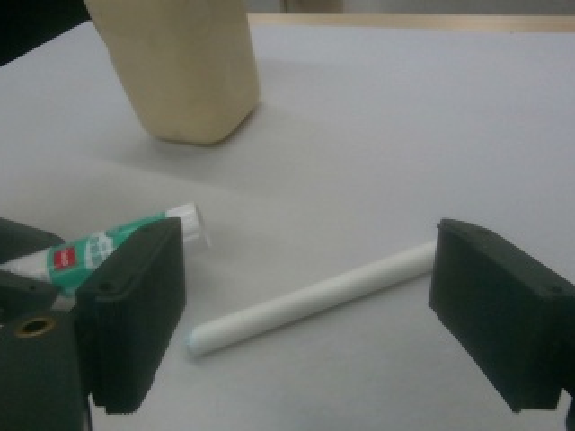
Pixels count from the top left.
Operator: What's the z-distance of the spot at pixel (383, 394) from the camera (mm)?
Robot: Roughly 155 millimetres.
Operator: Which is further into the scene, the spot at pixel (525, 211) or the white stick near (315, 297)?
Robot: The spot at pixel (525, 211).
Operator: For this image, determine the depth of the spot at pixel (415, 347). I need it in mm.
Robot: Roughly 167 millimetres.
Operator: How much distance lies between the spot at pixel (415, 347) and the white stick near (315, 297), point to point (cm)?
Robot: Roughly 4.8 centimetres.
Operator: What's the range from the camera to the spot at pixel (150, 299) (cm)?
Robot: Roughly 7.5 centimetres.
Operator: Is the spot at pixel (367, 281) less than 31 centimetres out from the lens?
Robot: Yes.
